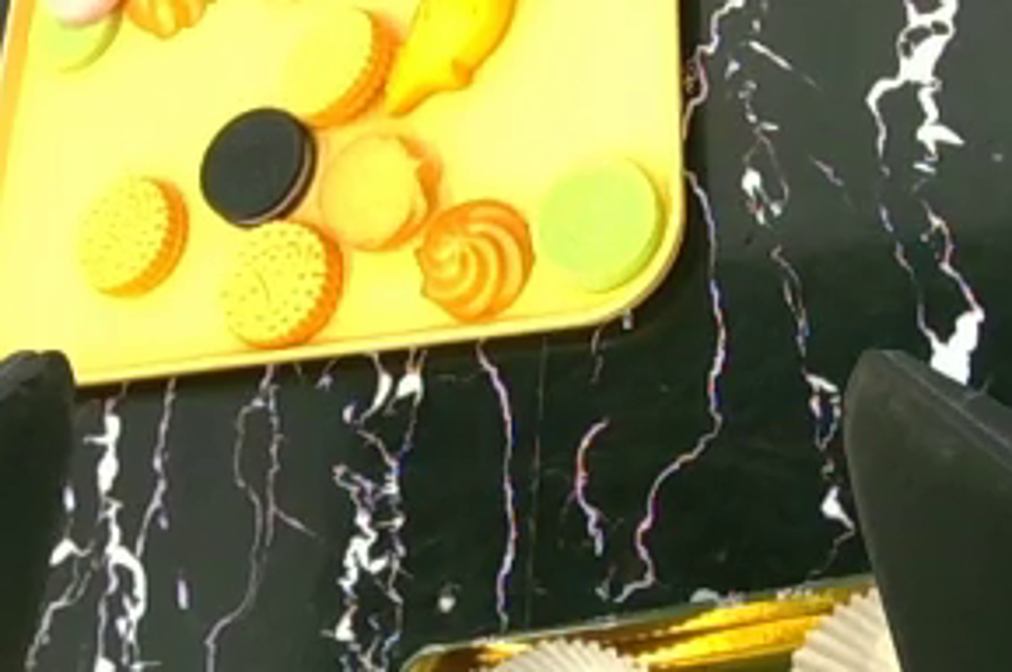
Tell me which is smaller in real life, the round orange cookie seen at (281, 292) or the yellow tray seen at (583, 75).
The round orange cookie
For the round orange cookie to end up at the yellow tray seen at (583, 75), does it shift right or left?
Right
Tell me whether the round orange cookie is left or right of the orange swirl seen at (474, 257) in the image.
Left
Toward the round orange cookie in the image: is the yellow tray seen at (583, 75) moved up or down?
Down
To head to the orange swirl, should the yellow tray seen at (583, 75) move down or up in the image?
Down
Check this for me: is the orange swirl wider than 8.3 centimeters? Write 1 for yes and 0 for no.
0
